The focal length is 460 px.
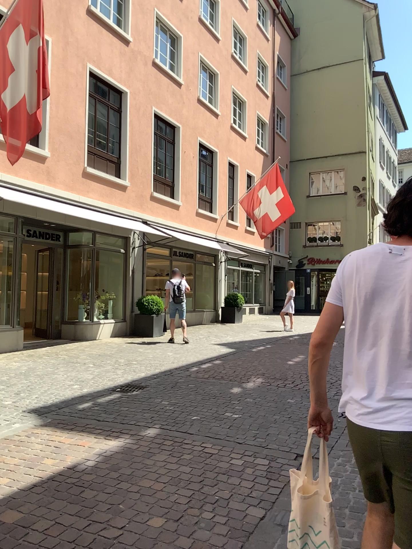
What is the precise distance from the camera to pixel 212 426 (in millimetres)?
4414

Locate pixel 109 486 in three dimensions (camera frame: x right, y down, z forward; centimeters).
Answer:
(-65, 144, 308)

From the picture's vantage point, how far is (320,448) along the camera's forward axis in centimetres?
173

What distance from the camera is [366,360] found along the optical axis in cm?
145

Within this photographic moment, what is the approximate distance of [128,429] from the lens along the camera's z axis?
169 inches

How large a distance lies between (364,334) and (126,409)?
393 cm

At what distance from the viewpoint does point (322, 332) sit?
61.7 inches

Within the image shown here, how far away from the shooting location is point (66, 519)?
104 inches

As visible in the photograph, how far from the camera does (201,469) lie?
134 inches

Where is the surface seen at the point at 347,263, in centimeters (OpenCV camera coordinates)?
(47, -3, 153)

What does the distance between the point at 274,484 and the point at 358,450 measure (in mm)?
2023

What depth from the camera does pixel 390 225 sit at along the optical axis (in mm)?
1526

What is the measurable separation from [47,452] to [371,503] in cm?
284

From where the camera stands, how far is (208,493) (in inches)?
120

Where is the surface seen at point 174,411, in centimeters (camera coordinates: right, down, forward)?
(-35, 147, 486)
